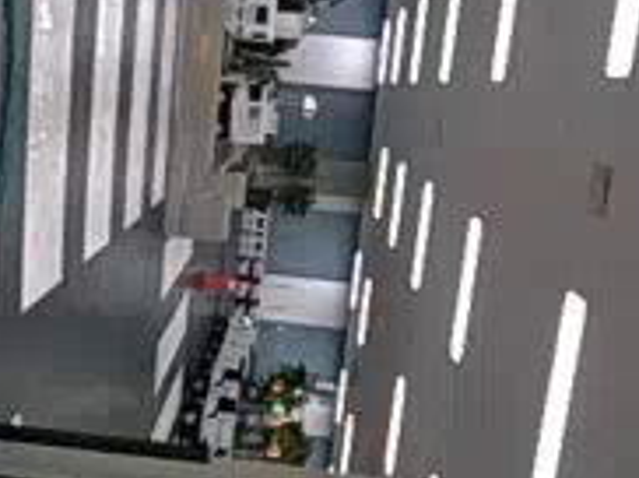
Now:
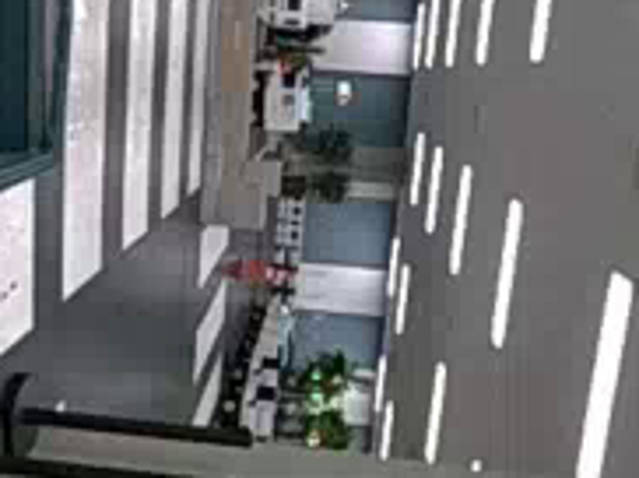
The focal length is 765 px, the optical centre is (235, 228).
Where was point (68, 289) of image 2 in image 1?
[26, 303]
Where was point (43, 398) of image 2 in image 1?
[0, 412]
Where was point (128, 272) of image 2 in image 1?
[87, 285]
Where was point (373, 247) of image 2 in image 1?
[336, 260]
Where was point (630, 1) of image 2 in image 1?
[587, 27]
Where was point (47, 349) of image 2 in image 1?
[4, 363]
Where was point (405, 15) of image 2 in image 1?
[371, 31]
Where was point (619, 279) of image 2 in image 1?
[574, 298]
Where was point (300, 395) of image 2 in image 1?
[261, 407]
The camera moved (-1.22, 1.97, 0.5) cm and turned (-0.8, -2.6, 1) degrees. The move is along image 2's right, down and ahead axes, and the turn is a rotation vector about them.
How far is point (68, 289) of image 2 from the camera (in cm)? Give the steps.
In image 1: (26, 303)
Lens distortion: small
With the camera's turn undone = (26, 303) rotated by (0.8, 2.6, -1) degrees = (64, 295)
Disparity in y = 295 - 289 = 6 px, too small to triangulate
Depth by eye ≈ 331.2 cm
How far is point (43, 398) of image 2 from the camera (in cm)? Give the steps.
In image 1: (0, 412)
Lens distortion: small
With the camera's turn undone = (0, 412) rotated by (0.8, 2.6, -1) degrees = (41, 402)
Disparity in y = 402 - 398 = 4 px, too small to triangulate
Depth by eye ≈ 314.5 cm
